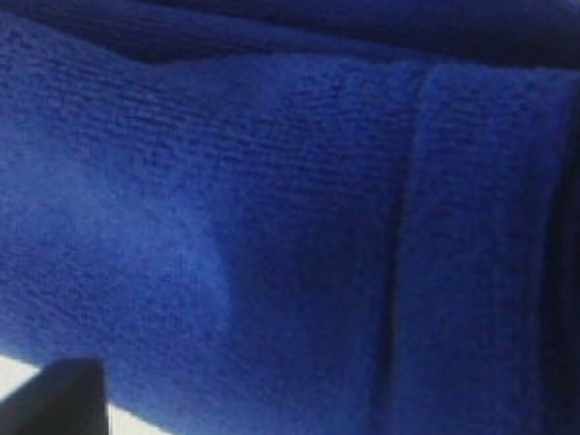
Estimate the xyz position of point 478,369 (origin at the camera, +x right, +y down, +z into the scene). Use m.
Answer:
(0.025, 0.020, 0.127)

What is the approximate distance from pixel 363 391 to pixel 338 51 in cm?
5.4

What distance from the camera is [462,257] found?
125mm

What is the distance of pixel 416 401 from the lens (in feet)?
0.434

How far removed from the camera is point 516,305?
0.123 metres

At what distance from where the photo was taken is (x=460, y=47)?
0.150 metres

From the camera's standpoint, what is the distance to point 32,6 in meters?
0.176

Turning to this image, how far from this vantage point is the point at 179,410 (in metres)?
0.157

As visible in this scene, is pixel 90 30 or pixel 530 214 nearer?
pixel 530 214

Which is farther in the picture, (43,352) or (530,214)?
(43,352)

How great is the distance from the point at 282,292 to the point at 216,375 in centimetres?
1.9

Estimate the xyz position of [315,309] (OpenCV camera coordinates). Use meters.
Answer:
(0.004, 0.013, 0.138)

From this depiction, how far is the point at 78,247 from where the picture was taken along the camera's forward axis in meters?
0.161

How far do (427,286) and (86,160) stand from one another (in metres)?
0.058

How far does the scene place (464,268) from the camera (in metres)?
0.125

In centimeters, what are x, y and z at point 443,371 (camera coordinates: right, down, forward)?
(2.0, 2.1, 12.9)

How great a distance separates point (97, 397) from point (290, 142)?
0.042m

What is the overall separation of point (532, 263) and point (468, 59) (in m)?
0.042

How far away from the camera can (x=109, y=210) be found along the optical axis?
0.506ft

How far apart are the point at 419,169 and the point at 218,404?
0.165 ft
